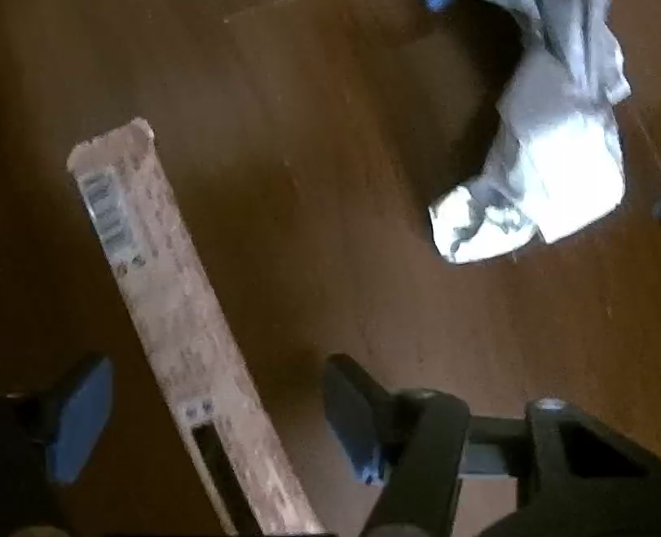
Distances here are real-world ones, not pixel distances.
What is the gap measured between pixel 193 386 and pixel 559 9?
17.2 cm

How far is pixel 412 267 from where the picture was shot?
0.653ft

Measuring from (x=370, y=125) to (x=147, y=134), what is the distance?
0.074 metres

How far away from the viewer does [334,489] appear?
0.188m

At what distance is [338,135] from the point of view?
19.8cm

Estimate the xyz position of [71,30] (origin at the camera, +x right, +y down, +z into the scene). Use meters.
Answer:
(-0.089, -0.083, 0.186)

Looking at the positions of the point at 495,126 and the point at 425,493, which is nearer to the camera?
the point at 425,493

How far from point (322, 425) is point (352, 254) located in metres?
0.056

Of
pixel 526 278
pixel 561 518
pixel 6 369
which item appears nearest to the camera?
pixel 561 518

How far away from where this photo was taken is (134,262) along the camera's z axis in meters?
0.185

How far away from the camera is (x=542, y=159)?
0.606 ft

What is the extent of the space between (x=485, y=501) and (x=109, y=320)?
13.8 centimetres

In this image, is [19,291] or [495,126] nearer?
[19,291]

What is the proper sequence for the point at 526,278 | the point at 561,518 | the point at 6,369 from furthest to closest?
the point at 526,278 > the point at 6,369 > the point at 561,518

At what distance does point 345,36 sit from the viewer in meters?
0.201

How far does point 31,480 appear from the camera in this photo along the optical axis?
0.066m

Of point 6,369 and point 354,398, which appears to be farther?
point 6,369

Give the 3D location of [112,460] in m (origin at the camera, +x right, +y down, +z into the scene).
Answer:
(-0.067, 0.063, 0.178)

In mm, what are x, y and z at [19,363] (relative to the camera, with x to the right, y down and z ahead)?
(-99, 32, 175)

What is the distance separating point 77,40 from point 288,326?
12.1 centimetres

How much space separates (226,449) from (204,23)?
0.465 ft

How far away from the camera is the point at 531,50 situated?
186 millimetres

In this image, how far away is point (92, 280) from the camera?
0.599 feet
